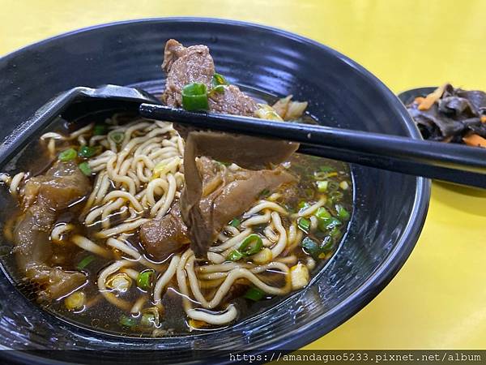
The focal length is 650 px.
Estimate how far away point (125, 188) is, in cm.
30.1
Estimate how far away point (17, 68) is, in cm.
30.7
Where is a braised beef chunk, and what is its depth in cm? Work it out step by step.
Position in the image: (216, 149)
Opposite edges: (203, 255), (206, 47)
Apparent size = sqrt((206 - 203)^2 + (255 - 47)^2) = 208 px
Actual size: about 8.0 cm
Distance from the camera = focal length * actual size / apparent size = 650 * 8.0 / 208 = 25.0 cm
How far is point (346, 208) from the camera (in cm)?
29.0
